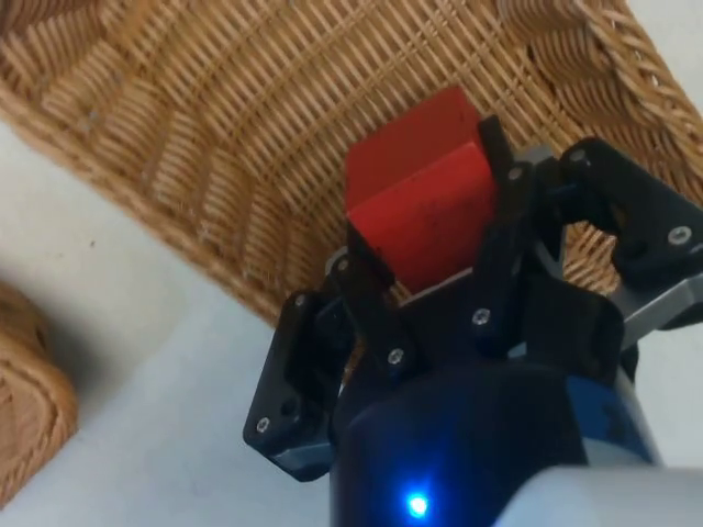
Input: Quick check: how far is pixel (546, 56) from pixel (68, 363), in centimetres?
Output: 30.2 centimetres
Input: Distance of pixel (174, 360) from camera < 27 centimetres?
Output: No
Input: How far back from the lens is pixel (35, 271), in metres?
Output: 0.351 metres
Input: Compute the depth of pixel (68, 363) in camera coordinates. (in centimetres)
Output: 38.8 centimetres
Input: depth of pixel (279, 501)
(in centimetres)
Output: 47.0 centimetres
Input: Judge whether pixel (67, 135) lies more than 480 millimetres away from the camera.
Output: No
